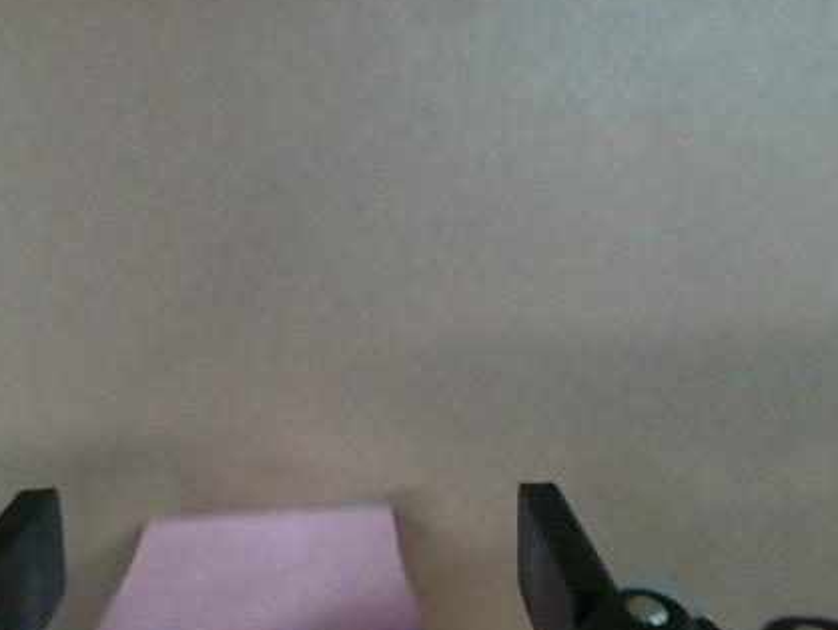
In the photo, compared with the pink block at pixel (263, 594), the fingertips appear higher.
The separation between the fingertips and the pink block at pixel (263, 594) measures 0.020 m.
